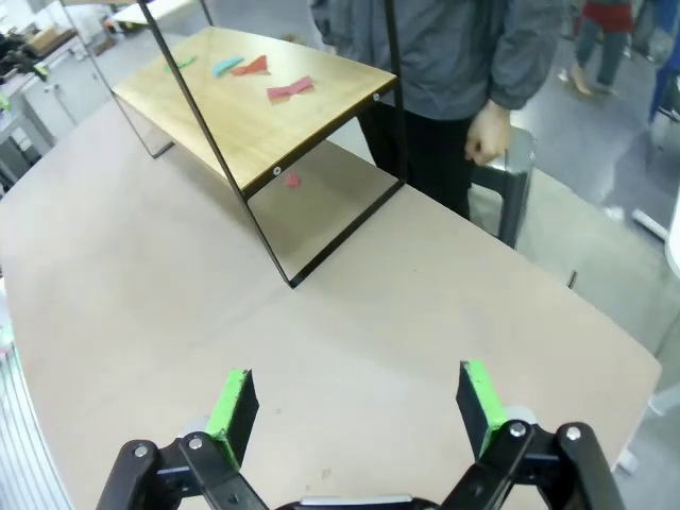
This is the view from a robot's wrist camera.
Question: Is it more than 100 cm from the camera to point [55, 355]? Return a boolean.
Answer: False

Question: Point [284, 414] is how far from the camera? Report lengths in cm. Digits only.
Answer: 36

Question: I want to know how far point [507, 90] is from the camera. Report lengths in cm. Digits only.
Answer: 52

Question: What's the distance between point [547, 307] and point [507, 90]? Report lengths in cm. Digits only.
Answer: 36

